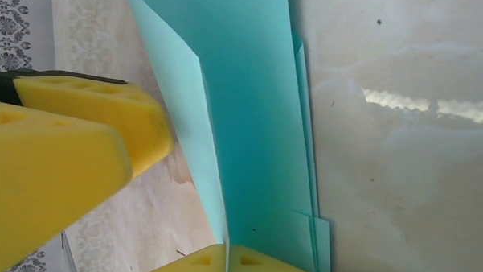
### Is the paper sheet at (250, 105) higher or lower than the gripper's aim point in the wrist camera, and by what distance?
[1] 4.2 cm down
[2] 4.2 cm up
2

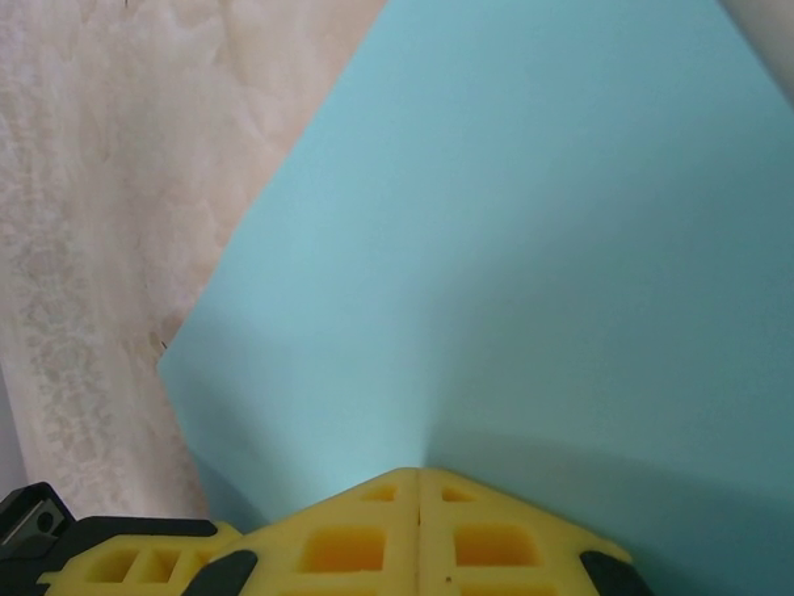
### Is the paper at (525, 242) higher or lower than the gripper's aim point in the wrist camera, and by what distance?
[1] 4.9 cm up
[2] 4.9 cm down
1

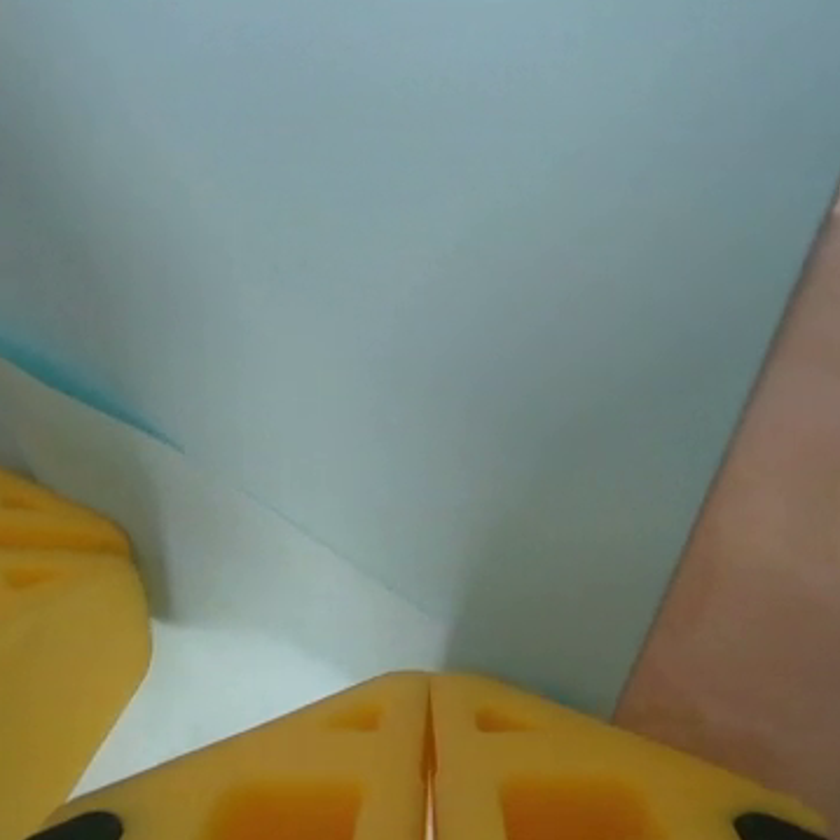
### Is the paper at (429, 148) higher or lower than the gripper's aim point in the wrist camera, and by what distance?
[1] 5.4 cm up
[2] 5.4 cm down
1

